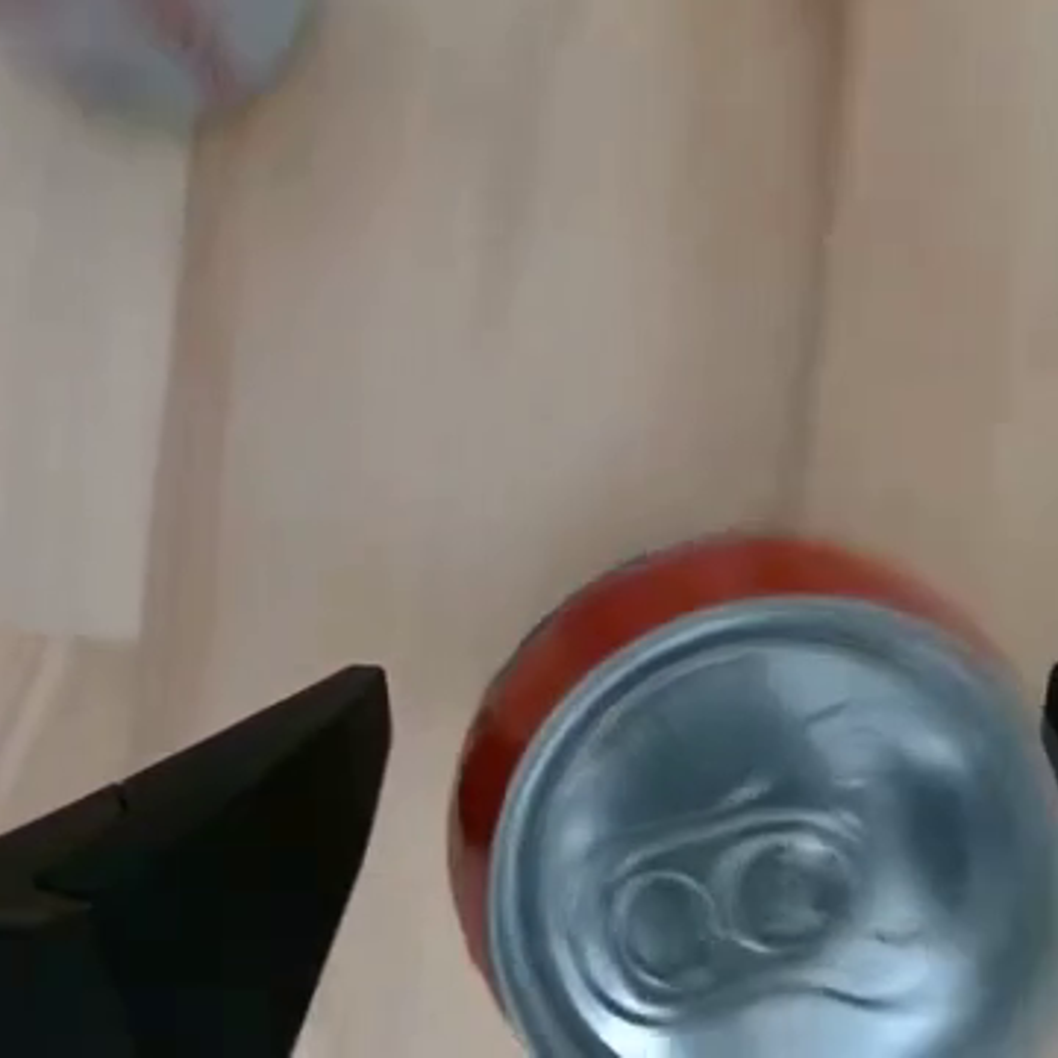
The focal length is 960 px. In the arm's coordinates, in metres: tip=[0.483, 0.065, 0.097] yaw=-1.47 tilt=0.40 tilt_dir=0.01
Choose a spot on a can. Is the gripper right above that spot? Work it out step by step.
Can: pixel (160, 60)
Spot straight below the gripper: (674, 639)
Error right in the image ~ -0.096 m
Error up in the image ~ 0.107 m
Image right, in the arm's axes = (cos(yaw), sin(yaw)) = (cos(-1.47), sin(-1.47)) = (0.101, -0.995)
Image up, in the arm's axes = (-sin(yaw), cos(yaw)) = (0.995, 0.101)
Move = error right * image right + error up * image up = -0.096 * (0.101, -0.995) + 0.107 * (0.995, 0.101) = (0.097, 0.106) m
Goal = tip + move = (0.483, 0.065) + (0.097, 0.106) = (0.580, 0.171) m
Length of the move = sqrt(0.097**2 + 0.106**2) = 0.144 m
Lined up (within 0.02 m)? 0.144 >= 0.02, so no
